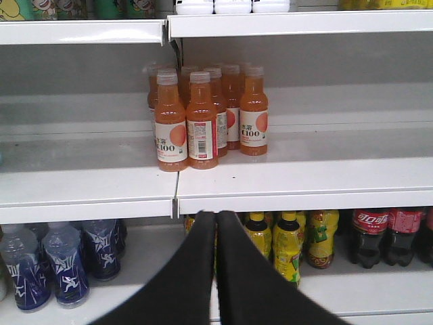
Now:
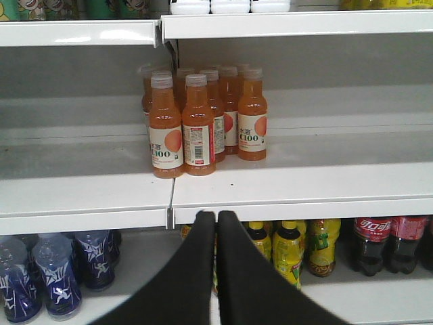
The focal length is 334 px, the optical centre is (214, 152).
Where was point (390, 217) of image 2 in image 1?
[388, 210]
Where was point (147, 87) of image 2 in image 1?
[153, 84]
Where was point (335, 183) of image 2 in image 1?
[333, 177]
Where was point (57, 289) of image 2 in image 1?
[66, 278]
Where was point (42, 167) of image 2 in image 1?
[51, 161]
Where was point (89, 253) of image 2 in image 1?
[96, 244]
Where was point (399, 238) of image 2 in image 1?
[396, 231]
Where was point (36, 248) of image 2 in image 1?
[46, 238]
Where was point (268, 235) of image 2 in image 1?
[269, 227]
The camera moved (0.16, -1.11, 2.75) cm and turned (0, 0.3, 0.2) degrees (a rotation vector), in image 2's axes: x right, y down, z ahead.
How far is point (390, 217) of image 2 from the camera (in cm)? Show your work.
In image 1: (388, 210)
Lens distortion: small
Corrected for the turn = (388, 210) rotated by (0, -0.3, -0.2) degrees = (386, 209)
Disparity in y = 209 - 217 = -8 px, too small to triangulate
Estimated depth: about 76.4 cm
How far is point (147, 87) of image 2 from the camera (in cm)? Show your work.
In image 1: (153, 84)
Lens distortion: small
Corrected for the turn = (153, 84) rotated by (0, -0.3, -0.2) degrees = (151, 84)
Disparity in x = 151 - 147 = 4 px, too small to triangulate
Estimated depth: about 72.0 cm
